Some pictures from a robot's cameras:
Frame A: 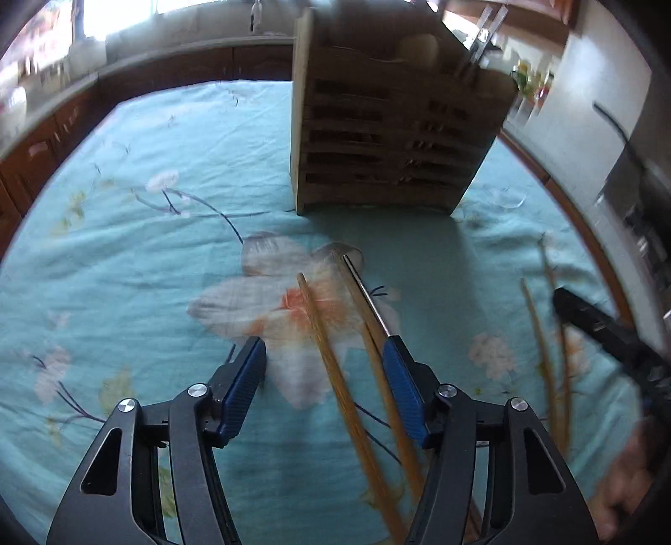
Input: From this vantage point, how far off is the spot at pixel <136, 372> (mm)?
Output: 102 mm
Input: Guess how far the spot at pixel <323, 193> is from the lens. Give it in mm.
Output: 171 mm
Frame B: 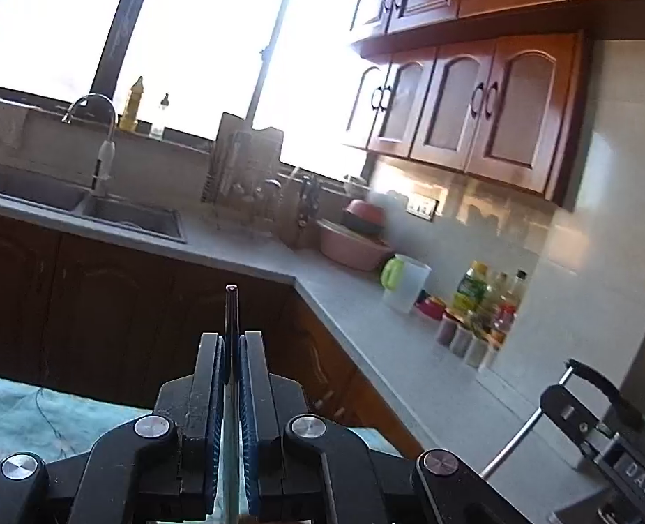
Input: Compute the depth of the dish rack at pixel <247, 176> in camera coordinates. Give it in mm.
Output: 1551 mm
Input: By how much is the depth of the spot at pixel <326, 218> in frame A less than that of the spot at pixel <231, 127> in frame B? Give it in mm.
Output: 1428 mm
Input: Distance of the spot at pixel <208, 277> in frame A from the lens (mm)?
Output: 141 mm
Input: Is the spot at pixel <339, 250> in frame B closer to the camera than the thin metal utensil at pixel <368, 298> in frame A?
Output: nope
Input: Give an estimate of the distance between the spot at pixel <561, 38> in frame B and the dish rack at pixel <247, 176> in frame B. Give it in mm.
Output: 1165 mm
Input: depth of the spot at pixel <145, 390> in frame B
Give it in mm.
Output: 1285 mm
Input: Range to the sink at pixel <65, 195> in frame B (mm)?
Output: 1312 mm
